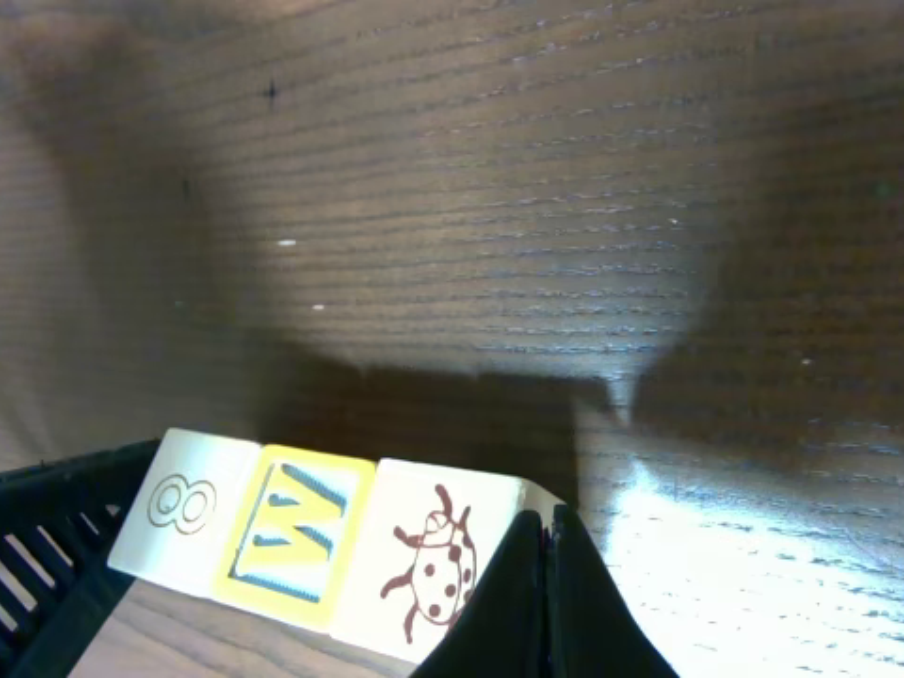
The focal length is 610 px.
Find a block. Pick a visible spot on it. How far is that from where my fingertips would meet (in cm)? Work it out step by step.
Where the fingertips would meet: pixel (530, 561), depth ≈ 9.5 cm
Block: pixel (166, 552), depth ≈ 12.1 cm
Ahead = object depth − fingertip depth = 12.1 − 9.5 = 2.6 cm
Right of the fingertips ≈ -7.2 cm
Down from the fingertips ≈ 0.8 cm
Total distance = √(ahead² + right² + down²) = √(2.6² + (-7.2)² + 0.8²) = 7.7 cm
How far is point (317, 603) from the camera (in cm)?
10.6
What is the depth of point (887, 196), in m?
0.09
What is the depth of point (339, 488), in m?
0.11
